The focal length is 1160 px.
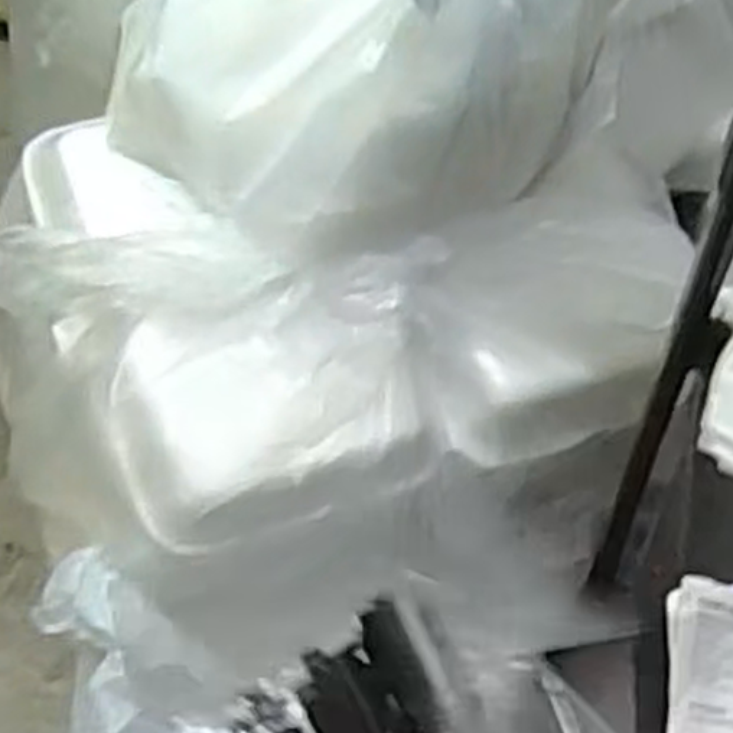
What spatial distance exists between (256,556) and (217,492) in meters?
0.045

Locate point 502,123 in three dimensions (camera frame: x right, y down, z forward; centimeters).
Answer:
(7.8, -13.8, 65.8)

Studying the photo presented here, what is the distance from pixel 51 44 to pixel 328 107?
457 mm

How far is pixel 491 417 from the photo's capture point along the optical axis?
720 millimetres

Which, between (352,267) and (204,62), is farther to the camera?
(352,267)

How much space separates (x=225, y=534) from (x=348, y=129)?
22.9 cm

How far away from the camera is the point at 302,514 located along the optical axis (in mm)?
665

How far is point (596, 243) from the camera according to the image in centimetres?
67.6

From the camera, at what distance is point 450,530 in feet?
2.352

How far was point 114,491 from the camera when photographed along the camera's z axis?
2.211 ft

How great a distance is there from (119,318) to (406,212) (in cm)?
17.4

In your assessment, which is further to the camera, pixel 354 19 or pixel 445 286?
pixel 445 286

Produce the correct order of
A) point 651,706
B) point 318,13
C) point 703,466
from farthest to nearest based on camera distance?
point 318,13
point 703,466
point 651,706

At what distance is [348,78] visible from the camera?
610 mm

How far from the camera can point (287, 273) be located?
66.0cm

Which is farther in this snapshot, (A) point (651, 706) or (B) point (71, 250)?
(B) point (71, 250)

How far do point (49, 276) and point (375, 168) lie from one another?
18.3 cm

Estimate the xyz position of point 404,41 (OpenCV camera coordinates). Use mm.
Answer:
(20, -167, 602)

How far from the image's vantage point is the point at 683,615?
1.430 feet

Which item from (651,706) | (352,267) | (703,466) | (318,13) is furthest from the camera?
(352,267)

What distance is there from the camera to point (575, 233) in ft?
2.216

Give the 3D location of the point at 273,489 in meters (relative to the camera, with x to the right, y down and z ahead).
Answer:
(-0.051, 0.069, 0.652)

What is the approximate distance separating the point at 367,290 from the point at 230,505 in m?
0.144
